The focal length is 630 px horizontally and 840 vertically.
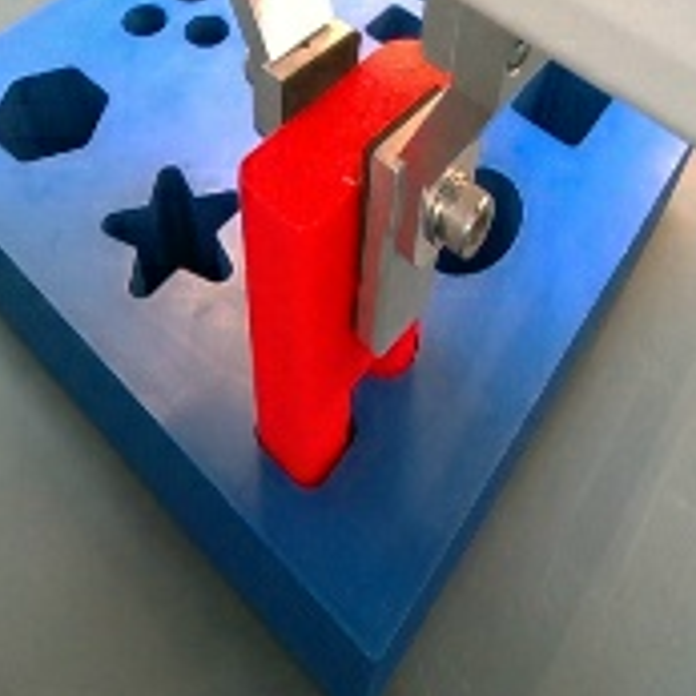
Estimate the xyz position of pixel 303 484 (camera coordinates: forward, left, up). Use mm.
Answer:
(164, 12, -27)

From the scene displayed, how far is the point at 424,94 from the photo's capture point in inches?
5.33

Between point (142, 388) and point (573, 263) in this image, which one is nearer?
point (142, 388)

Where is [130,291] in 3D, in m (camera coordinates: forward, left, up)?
(0.193, 0.068, 0.013)

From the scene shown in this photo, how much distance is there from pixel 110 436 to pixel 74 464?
0.60 inches

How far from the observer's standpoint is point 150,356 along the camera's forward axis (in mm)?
181

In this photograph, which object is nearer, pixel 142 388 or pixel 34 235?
pixel 142 388

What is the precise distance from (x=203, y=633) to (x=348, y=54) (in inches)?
5.31

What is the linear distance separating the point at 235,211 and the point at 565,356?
115mm

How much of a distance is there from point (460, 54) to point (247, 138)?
13.7 cm

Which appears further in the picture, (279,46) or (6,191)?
(6,191)

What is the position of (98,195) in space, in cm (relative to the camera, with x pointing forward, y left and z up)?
(21.0, 8.4, 3.9)

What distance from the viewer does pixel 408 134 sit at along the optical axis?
0.385 ft

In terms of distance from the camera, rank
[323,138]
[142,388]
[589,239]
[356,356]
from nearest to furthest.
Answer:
[323,138], [356,356], [142,388], [589,239]

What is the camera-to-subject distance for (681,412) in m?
0.250

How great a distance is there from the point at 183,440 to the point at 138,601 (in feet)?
0.180

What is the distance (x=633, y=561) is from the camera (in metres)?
0.218

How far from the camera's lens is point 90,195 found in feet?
0.689

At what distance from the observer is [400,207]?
4.57 inches

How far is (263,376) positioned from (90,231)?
89mm

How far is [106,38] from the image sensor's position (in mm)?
252

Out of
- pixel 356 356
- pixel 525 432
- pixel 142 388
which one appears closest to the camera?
pixel 356 356

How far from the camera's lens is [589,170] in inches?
9.24
